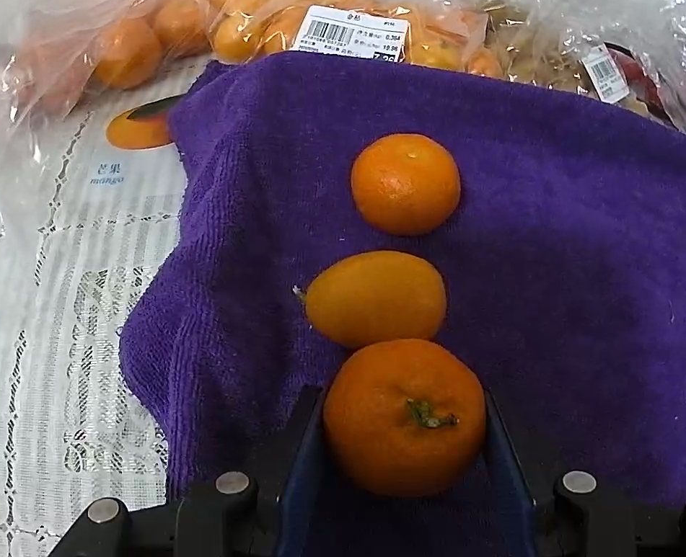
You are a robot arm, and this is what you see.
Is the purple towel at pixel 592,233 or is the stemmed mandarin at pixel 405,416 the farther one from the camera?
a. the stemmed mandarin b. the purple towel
b
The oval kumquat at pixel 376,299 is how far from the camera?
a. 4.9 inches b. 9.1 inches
a
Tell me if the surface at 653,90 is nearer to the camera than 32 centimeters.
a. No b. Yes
b
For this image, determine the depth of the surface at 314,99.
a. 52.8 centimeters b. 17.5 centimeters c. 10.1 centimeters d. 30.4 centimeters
b
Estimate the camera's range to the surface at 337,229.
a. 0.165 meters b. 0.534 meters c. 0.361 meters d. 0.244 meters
a
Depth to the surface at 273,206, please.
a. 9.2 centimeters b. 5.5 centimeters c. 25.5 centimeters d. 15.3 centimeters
d
